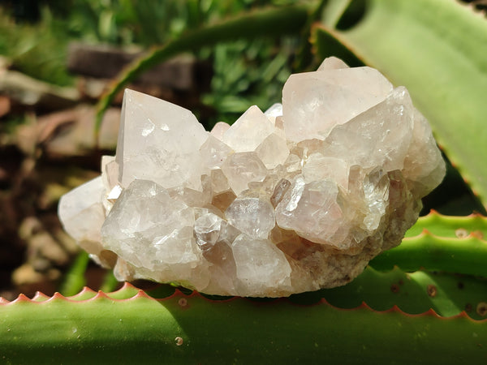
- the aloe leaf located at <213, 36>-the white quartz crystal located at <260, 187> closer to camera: the white quartz crystal
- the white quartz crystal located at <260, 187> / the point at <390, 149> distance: 40 mm
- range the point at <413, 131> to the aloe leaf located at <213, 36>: 230 mm
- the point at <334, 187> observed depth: 229 mm
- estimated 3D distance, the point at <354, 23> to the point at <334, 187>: 157 mm
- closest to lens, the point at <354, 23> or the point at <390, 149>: the point at <390, 149>
